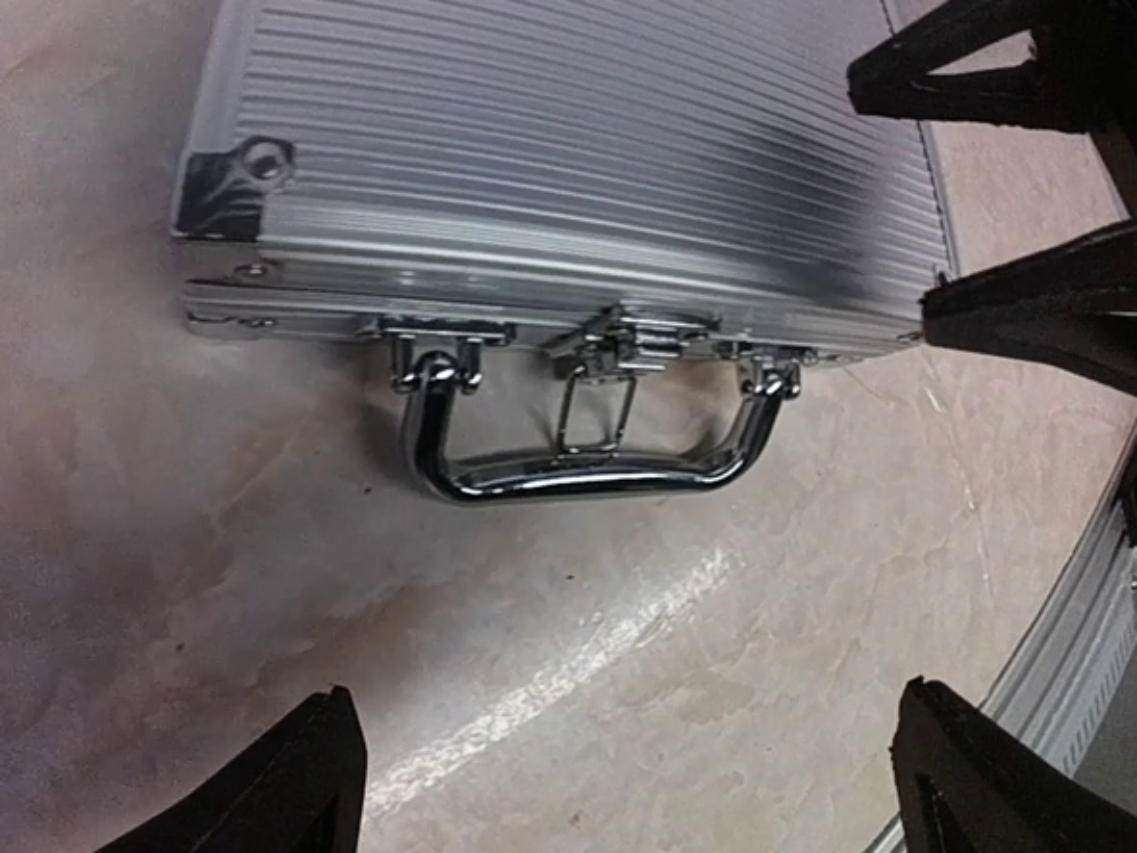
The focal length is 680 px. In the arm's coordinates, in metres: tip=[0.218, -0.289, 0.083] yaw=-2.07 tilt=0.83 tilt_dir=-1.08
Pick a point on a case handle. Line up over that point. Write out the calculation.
Case handle: pixel (597, 470)
Going straight down, the gripper lands at: (467, 656)
Error right in the picture ≈ 0.032 m
Error up in the picture ≈ 0.048 m
Picture right, in the arm's axes = (cos(yaw), sin(yaw)) = (cos(-2.07), sin(-2.07)) = (-0.479, -0.878)
Picture up, in the arm's axes = (-sin(yaw), cos(yaw)) = (0.878, -0.479)
Move = error right * picture right + error up * picture up = 0.032 * (-0.479, -0.878) + 0.048 * (0.878, -0.479) = (0.027, -0.051) m
Target = tip + move = (0.218, -0.289) + (0.027, -0.051) = (0.245, -0.340) m
Length of the move = sqrt(0.027^2 + (-0.051)^2) = 0.058 m
Lined up to begin with (within 0.02 m)? 0.058 >= 0.02, so no
